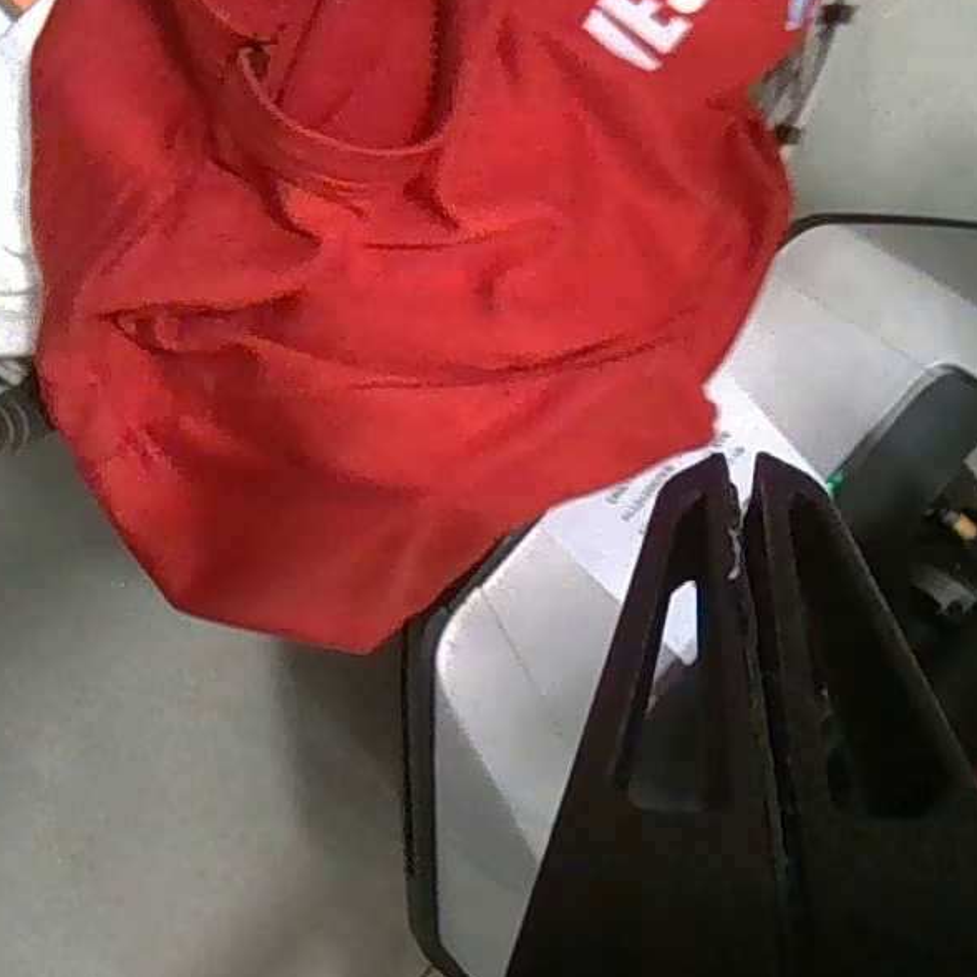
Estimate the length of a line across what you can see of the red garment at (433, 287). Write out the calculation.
Physical size ≈ 19.7 cm
Edge pixels: (45, 287), (757, 287)
Size in pixels = 757 − 45 = 712 px
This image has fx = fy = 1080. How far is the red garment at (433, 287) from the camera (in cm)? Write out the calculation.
Distance from the camera = focal length × physical size ÷ size in pixels = 1080 × 19.7 ÷ 712 = 29.9 cm
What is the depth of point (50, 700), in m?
0.576
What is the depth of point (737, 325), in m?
0.345
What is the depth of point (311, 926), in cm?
65.6
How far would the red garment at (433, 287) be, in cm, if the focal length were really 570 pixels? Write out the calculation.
Distance from the camera = focal length × physical size ÷ size in pixels = 570 × 19.7 ÷ 712 = 15.8 cm
